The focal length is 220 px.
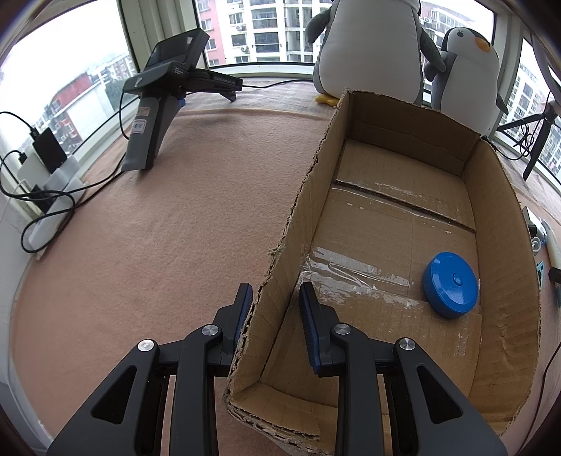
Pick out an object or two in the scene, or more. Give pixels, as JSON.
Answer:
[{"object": "cardboard box", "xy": [505, 246]}]

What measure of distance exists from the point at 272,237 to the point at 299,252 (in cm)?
4.5

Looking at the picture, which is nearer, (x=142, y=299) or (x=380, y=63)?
(x=142, y=299)

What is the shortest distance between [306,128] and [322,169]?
13.7 centimetres

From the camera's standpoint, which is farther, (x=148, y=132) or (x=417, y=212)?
(x=148, y=132)

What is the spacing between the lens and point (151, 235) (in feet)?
0.55

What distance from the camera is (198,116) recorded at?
0.28 metres

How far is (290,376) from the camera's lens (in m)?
0.10

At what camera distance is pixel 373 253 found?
0.14m

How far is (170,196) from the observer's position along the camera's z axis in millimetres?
190

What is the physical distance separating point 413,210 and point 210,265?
0.17 meters

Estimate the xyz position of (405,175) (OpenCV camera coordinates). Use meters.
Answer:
(0.127, -0.056, 0.180)

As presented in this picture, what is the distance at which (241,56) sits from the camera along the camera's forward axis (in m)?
0.36

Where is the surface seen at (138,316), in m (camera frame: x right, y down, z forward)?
(-0.103, 0.063, 0.128)

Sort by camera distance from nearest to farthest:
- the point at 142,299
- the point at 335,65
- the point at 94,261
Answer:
1. the point at 142,299
2. the point at 94,261
3. the point at 335,65

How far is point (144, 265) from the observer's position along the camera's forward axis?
15.1cm

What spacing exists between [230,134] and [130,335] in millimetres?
236

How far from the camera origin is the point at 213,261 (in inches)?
5.93
